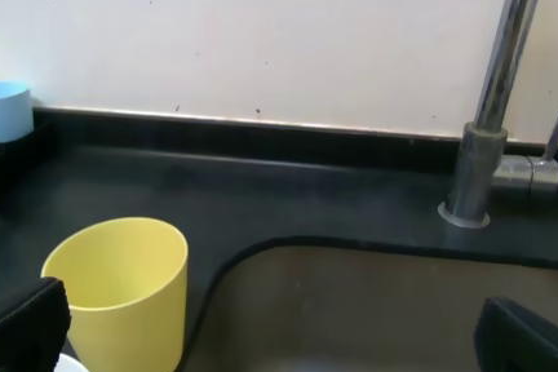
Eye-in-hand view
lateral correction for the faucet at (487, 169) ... Right.
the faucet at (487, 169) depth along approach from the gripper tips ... 249 mm.
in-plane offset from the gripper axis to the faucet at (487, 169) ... Right 180 mm; down 101 mm.
